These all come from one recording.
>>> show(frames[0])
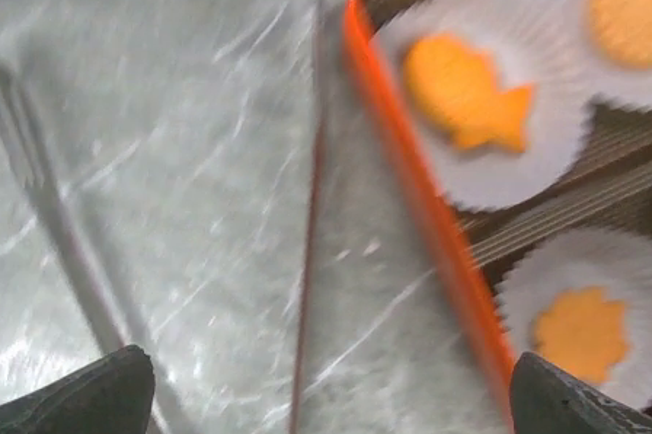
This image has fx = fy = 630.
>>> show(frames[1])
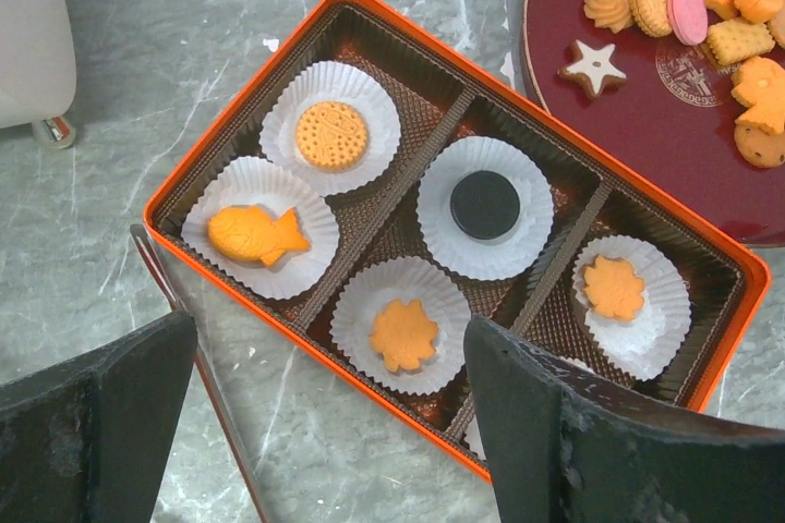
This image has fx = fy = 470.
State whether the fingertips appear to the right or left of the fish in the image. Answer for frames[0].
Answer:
Left
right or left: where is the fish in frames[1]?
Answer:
Left
